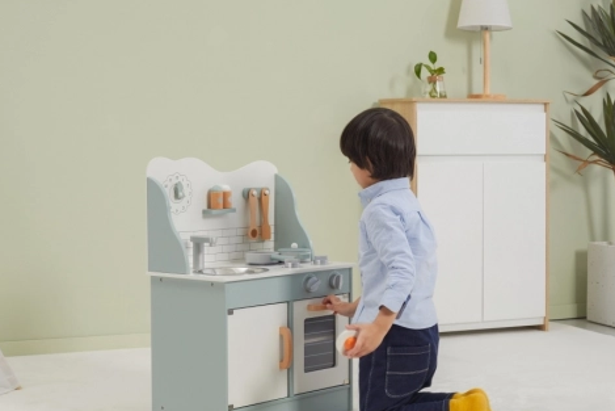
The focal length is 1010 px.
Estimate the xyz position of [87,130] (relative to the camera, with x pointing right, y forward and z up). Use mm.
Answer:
(-939, 4284, 319)

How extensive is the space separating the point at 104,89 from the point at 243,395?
6.02 ft

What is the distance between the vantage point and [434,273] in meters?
3.00

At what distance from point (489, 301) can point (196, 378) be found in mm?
2020

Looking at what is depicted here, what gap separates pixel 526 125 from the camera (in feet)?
15.4

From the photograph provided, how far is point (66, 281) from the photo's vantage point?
169 inches

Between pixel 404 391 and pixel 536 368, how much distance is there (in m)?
1.14

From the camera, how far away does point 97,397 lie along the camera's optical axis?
11.4 feet

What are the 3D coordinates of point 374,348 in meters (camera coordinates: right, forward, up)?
(0.19, 2.81, -0.40)

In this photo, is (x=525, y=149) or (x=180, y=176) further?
(x=525, y=149)

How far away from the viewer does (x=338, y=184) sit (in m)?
4.72

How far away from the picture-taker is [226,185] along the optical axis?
10.7ft

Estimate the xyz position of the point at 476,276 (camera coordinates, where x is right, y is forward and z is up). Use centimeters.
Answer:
(77, 461, -32)

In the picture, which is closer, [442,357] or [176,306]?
[176,306]

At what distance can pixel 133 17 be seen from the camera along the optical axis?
4.33m

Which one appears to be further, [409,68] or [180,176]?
[409,68]

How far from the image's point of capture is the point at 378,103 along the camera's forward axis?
4738 mm

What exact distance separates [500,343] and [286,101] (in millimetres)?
1434

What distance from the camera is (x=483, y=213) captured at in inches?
182

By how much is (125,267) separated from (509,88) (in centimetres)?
208

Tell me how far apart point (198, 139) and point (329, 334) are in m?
1.53
